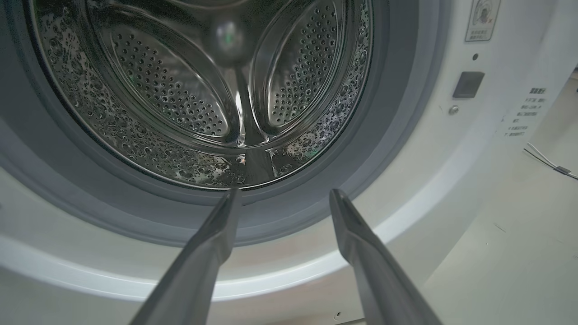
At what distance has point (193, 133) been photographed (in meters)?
0.510

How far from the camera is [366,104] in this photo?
19.5 centimetres

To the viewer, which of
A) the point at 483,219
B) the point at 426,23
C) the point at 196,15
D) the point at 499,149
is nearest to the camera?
the point at 426,23

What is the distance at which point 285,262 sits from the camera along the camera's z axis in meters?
0.256

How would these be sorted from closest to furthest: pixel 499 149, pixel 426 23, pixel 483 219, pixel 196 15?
1. pixel 426 23
2. pixel 499 149
3. pixel 196 15
4. pixel 483 219

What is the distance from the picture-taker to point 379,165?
7.74 inches

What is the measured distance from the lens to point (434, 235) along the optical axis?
0.261 meters

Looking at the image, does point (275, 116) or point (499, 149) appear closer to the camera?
point (499, 149)

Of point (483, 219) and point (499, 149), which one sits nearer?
point (499, 149)

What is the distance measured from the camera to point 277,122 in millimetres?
525

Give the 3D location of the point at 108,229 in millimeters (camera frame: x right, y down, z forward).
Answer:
(-153, 48, 182)

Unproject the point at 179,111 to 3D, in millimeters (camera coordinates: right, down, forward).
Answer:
(-243, -138, 484)

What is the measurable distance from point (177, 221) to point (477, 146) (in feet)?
0.921

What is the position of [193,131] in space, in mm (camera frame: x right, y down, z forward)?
(-220, -98, 508)

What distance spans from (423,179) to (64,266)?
35.3 centimetres

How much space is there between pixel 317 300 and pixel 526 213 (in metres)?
0.825

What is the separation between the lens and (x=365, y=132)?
19.7cm

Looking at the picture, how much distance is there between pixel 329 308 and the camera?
1.068ft

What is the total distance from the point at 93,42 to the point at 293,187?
1.410 ft

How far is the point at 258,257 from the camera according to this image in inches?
9.58

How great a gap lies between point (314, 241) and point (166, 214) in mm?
154

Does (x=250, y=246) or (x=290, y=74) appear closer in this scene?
(x=250, y=246)

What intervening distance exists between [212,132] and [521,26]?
1.677ft
